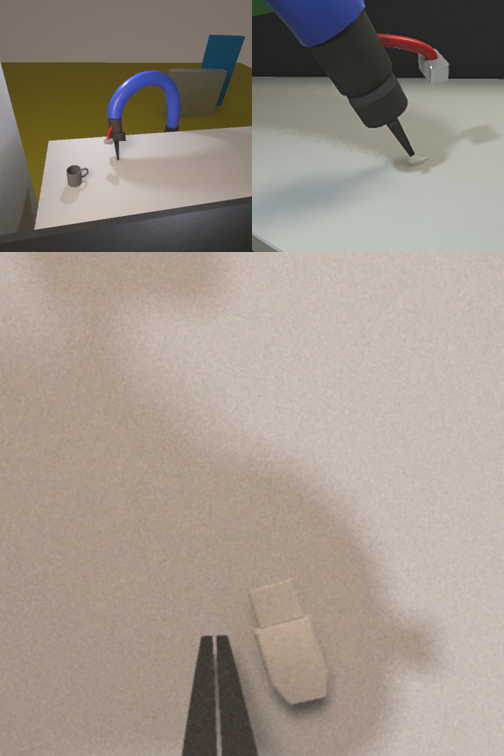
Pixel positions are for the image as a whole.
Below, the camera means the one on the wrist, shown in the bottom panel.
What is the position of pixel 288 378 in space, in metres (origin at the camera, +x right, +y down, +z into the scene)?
(0.010, -0.034, 0.126)

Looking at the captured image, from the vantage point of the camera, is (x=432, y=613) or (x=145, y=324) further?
(x=145, y=324)

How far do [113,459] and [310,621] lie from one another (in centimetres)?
7.6

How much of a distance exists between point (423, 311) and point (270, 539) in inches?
2.72

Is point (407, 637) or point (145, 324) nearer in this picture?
point (407, 637)

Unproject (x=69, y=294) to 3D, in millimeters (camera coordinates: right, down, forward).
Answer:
(-60, -70, 146)

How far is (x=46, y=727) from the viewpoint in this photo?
13.8cm

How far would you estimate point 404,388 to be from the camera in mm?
118

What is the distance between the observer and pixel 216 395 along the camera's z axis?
13.1 centimetres

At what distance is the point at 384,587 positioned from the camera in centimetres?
11.6

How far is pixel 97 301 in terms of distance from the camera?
0.468 ft

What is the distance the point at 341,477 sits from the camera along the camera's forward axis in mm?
121

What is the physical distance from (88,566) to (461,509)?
106 mm

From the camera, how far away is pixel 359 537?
0.12 meters

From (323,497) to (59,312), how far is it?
10.6 cm

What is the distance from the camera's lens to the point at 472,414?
0.11m

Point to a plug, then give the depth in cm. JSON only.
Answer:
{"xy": [290, 643], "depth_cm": 11.3}
